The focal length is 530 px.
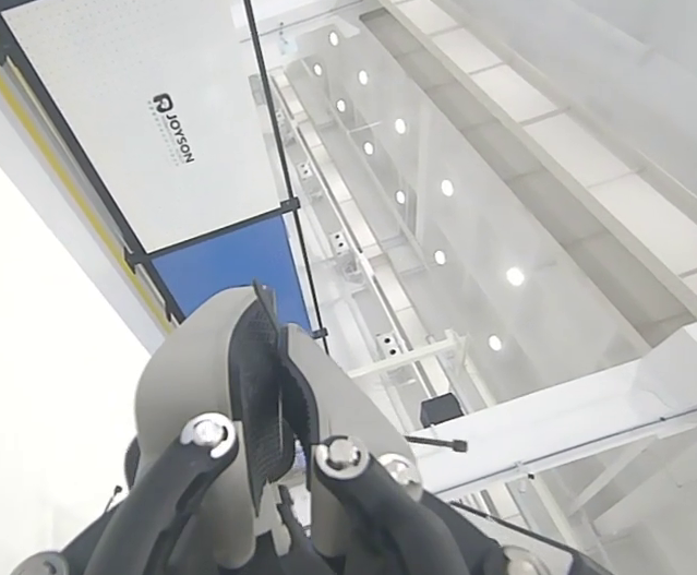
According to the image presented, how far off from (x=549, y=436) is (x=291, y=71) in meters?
7.413

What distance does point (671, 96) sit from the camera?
4.721m

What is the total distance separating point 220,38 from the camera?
208.2cm

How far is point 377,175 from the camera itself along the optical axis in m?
8.227

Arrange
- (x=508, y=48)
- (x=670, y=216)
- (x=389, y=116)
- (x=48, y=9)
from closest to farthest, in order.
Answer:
(x=48, y=9) < (x=670, y=216) < (x=508, y=48) < (x=389, y=116)

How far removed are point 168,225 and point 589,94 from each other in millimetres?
4611

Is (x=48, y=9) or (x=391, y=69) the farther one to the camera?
(x=391, y=69)

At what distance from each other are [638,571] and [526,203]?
406.1 cm

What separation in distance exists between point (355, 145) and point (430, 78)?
64.18 inches

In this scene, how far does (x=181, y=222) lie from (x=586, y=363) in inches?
180.62

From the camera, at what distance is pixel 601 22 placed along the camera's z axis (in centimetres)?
511.5

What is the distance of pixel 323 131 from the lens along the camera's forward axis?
8.478 m

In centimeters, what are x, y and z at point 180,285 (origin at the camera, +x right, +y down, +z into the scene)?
(-103.9, -1.3, 292.0)

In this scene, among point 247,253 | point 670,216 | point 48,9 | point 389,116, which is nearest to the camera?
point 48,9

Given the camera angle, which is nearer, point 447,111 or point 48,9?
point 48,9

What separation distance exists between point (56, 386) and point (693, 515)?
18.658 ft

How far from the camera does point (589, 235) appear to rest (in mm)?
5528

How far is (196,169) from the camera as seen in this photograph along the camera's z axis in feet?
8.114

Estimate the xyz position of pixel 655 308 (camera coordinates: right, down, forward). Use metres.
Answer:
(2.771, 0.206, 4.969)

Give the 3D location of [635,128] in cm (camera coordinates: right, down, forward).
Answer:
(258.8, -144.8, 506.8)

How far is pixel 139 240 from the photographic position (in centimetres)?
267.3

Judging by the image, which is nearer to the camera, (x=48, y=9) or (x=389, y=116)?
(x=48, y=9)

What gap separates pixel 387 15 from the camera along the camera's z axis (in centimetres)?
778.6
